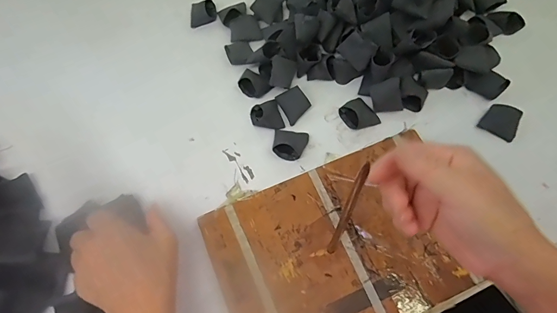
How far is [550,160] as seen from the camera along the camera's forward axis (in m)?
0.418

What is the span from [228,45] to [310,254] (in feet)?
0.971

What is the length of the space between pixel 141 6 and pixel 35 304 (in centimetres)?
44.9

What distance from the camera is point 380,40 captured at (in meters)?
0.422

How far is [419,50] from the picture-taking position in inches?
16.02

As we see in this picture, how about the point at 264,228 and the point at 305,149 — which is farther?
the point at 305,149

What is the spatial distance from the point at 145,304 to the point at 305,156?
0.227 meters

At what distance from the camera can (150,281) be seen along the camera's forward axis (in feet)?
0.990

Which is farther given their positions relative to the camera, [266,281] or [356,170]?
[356,170]

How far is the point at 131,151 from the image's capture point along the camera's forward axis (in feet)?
1.407

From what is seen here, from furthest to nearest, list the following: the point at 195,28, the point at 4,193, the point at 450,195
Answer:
the point at 195,28, the point at 4,193, the point at 450,195

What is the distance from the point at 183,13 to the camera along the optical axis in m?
0.514

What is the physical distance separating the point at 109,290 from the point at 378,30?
39.3cm

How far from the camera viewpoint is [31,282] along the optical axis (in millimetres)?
354

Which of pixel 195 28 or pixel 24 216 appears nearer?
pixel 24 216

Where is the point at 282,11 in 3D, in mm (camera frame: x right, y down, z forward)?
(6, -210, 506)

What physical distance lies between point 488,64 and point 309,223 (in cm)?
29.9

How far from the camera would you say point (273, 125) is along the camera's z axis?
1.399 feet

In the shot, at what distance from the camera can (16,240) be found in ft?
1.194

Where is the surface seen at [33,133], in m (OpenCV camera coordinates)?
(-0.310, -0.030, 0.449)

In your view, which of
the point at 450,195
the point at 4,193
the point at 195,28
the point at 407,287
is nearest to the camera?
the point at 450,195

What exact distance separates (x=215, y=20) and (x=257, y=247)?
32.3 centimetres

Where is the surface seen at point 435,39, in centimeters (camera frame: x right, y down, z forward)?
(18.3, -13.7, 40.5)
